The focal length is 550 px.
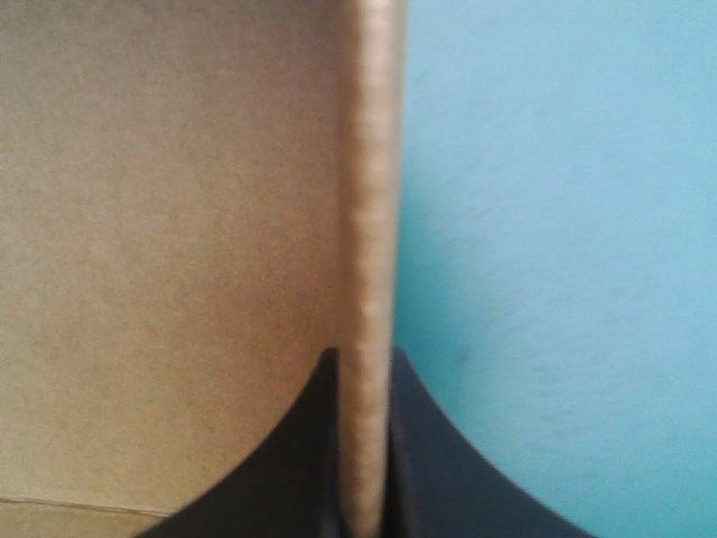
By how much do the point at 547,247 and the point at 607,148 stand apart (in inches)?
2.23

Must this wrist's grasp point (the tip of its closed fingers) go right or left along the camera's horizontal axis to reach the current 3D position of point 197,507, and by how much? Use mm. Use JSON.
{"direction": "left", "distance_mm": 20}

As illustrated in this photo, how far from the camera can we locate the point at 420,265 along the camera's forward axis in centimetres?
28.8

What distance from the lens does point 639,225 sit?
0.904 ft

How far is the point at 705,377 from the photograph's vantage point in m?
0.273

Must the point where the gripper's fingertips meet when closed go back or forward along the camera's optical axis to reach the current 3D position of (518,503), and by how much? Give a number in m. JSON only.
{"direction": "back", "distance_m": 0.055}

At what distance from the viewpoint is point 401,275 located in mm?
289

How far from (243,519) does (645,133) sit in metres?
0.276

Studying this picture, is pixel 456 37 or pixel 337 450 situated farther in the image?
pixel 456 37

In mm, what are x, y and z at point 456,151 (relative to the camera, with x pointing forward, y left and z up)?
(286, -51, 47)

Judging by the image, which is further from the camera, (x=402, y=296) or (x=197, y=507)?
(x=402, y=296)

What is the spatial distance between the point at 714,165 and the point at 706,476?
0.152 meters

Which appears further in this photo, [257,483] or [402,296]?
[402,296]

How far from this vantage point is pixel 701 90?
0.270 metres

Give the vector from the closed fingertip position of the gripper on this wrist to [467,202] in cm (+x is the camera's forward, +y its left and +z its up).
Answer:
(16.3, -5.6, 5.3)

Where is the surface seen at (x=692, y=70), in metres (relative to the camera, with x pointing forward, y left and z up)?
(0.271, -0.163, 0.084)

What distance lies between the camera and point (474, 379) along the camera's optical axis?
0.936 ft

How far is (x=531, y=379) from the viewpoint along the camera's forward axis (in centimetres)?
28.2

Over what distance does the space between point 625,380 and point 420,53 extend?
0.194 metres

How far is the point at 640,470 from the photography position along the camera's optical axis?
27.6 cm

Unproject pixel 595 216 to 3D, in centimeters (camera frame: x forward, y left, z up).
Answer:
(27.8, -11.9, 1.3)

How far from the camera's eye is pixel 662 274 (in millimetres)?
275

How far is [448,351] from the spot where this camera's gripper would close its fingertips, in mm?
172

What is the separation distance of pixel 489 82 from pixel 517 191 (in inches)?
2.25

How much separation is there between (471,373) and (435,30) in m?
0.177
